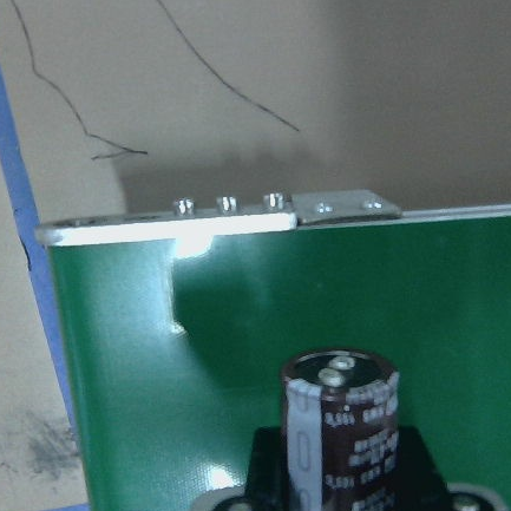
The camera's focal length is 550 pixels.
The range from the camera to the capacitor is 12.9 cm.
Aligning the fingers with the capacitor, as seen in the wrist camera, takes a vertical move of 2.1 cm up.
